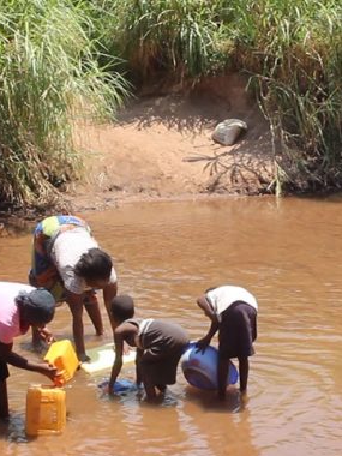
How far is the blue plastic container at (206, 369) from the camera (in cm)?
577.0
